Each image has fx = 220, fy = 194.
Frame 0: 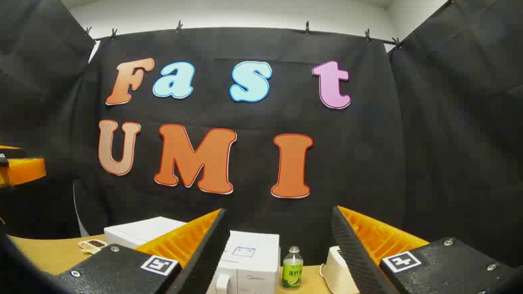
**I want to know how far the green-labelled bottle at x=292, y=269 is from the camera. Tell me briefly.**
About 55 centimetres from the camera.

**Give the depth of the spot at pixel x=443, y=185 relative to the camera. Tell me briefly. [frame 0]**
Close to 61 centimetres.

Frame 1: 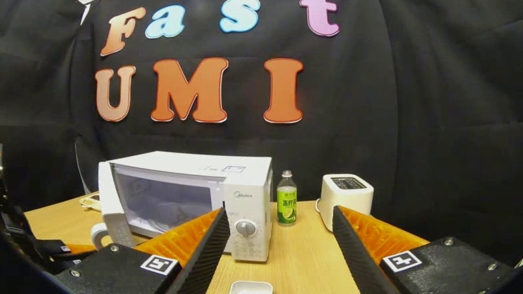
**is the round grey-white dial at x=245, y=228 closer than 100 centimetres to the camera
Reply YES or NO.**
YES.

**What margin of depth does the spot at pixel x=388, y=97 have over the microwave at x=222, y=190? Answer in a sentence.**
Depth difference is 38 centimetres.

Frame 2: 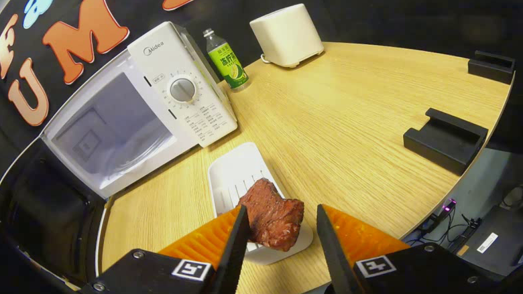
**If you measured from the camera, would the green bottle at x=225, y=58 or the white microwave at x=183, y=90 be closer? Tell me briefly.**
The white microwave, it seems.

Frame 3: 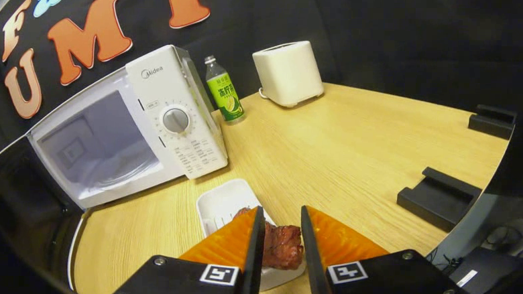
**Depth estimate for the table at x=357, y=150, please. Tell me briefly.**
Looks like 29 centimetres.

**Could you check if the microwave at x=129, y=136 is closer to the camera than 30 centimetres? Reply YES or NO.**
NO.

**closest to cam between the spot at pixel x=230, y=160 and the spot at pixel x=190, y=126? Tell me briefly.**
Going with the spot at pixel x=190, y=126.

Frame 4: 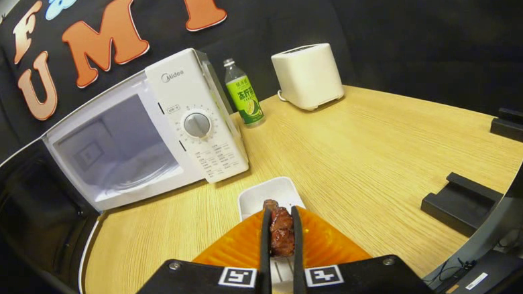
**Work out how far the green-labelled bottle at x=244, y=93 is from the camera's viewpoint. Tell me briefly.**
About 52 centimetres from the camera.

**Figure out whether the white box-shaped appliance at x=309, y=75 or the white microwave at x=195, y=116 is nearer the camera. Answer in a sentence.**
The white microwave is closest.

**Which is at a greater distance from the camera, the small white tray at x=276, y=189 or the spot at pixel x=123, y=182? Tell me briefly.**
Farther: the spot at pixel x=123, y=182

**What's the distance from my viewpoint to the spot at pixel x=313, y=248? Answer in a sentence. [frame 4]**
I'd estimate 9 centimetres.

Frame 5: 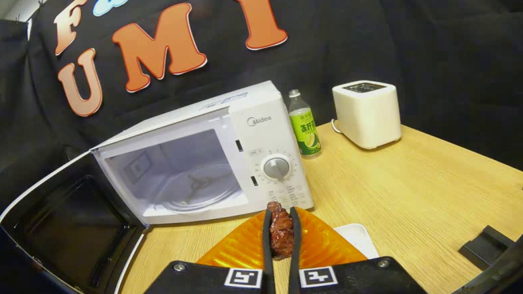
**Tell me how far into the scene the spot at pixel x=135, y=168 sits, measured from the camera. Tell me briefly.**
Looks like 50 centimetres.

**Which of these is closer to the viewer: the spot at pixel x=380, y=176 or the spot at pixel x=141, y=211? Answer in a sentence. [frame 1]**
The nearer one is the spot at pixel x=141, y=211.

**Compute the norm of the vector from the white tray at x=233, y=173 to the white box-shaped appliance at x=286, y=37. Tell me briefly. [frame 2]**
37 centimetres or so.

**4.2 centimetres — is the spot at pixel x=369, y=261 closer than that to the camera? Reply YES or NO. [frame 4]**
NO.

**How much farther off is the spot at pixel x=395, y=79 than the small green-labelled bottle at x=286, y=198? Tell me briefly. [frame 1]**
Estimated 18 centimetres.

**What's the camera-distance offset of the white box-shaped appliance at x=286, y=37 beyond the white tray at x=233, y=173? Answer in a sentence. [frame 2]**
My estimate is 16 centimetres.

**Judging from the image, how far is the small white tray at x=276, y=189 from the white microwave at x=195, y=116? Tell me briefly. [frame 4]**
Looks like 16 centimetres.

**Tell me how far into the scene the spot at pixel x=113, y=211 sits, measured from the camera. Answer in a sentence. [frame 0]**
I'd say 80 centimetres.

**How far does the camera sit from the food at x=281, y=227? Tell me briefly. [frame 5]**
12 centimetres from the camera.

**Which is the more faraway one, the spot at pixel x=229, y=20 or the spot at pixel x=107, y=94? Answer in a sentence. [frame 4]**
I'd go with the spot at pixel x=229, y=20.

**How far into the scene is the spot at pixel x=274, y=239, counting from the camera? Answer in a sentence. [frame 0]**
The depth is 62 centimetres.

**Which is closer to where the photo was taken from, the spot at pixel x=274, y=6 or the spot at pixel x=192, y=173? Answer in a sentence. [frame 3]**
The spot at pixel x=192, y=173 is closest.

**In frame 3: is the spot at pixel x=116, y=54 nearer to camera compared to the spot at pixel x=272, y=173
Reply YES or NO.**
NO.

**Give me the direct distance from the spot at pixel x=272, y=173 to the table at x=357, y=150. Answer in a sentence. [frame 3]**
That's roughly 13 centimetres.

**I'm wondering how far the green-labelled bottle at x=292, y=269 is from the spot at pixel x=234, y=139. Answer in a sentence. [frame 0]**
I get 61 centimetres.

